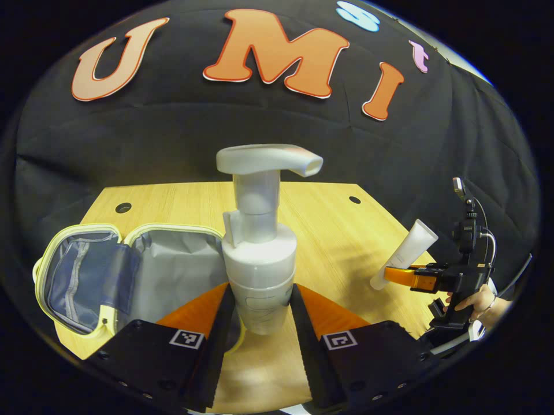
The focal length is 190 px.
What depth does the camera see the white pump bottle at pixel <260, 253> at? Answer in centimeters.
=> The depth is 9.8 cm.
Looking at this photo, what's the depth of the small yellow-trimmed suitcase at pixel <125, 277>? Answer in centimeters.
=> 23.4 cm from the camera.
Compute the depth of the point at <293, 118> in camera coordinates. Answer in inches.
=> 20.1 in from the camera.
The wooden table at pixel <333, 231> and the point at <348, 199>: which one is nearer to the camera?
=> The wooden table at pixel <333, 231> is closer.
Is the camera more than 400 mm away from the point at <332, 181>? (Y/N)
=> Y
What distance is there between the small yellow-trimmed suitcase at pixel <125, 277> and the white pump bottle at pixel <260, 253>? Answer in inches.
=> It comes to 12.8 in.
